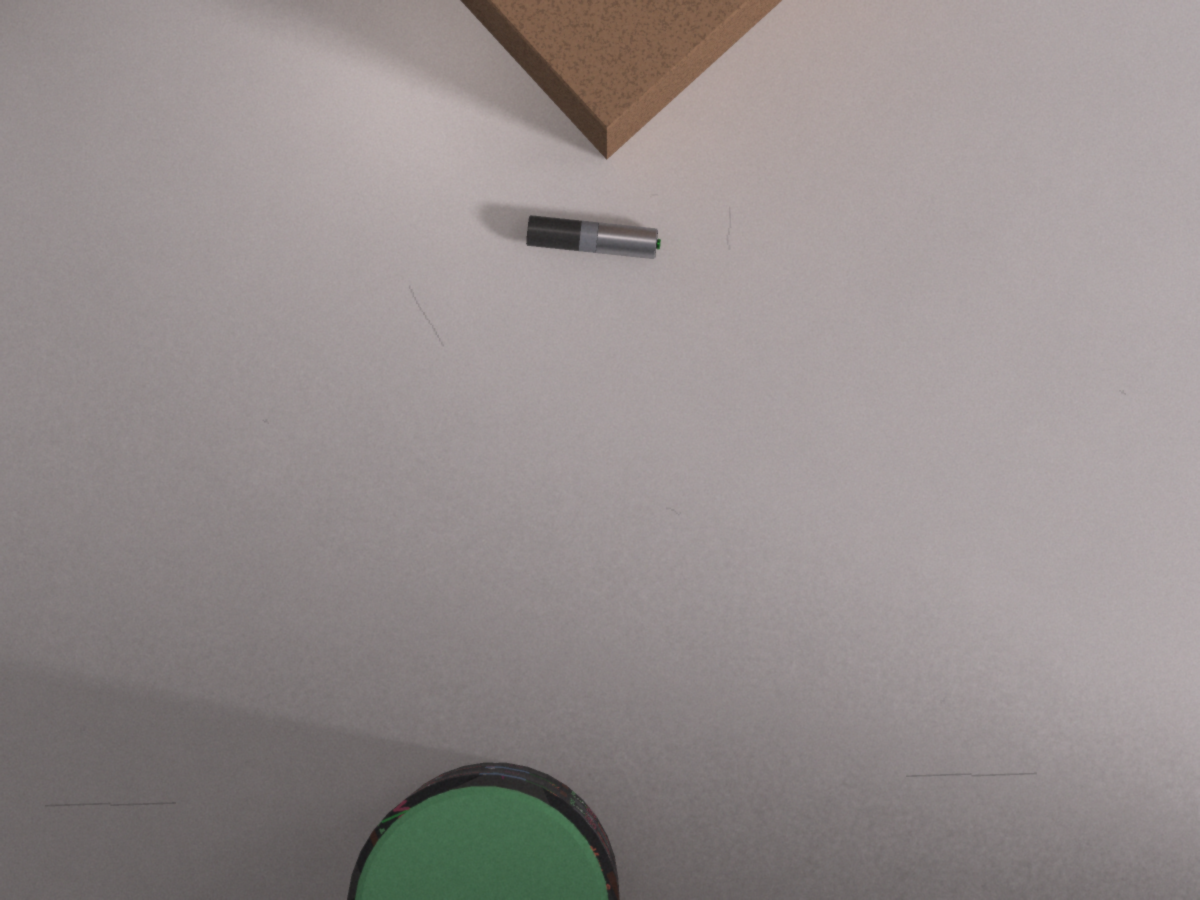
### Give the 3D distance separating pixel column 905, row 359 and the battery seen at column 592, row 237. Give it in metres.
0.11 m

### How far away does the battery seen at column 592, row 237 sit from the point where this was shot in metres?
1.31 m

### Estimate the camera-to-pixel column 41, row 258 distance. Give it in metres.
1.32 m

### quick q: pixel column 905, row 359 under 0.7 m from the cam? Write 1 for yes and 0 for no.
0

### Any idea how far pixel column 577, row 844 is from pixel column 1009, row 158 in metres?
0.30 m

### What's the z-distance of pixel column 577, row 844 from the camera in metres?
1.17 m

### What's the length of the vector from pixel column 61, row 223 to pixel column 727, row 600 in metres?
0.26 m

